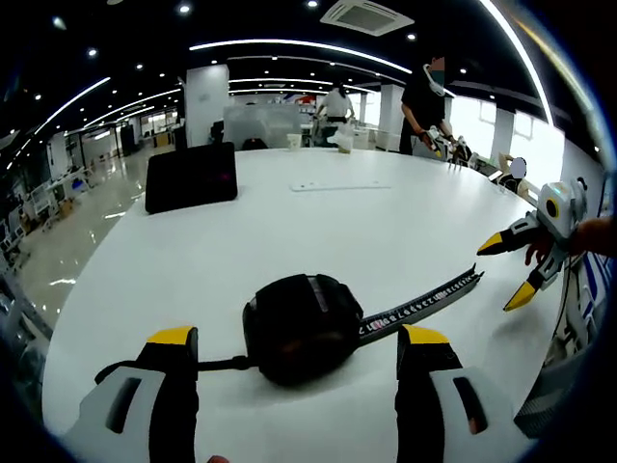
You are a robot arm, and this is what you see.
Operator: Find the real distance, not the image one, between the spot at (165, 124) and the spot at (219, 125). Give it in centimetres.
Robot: around 209.4 centimetres
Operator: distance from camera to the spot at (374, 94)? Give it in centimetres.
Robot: around 518.1 centimetres
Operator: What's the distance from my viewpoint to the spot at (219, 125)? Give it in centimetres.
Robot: around 374.5 centimetres
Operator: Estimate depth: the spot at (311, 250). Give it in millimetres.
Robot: around 301 millimetres
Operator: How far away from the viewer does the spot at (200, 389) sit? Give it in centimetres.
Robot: around 12.5 centimetres
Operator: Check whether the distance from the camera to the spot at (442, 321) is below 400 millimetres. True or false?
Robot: true
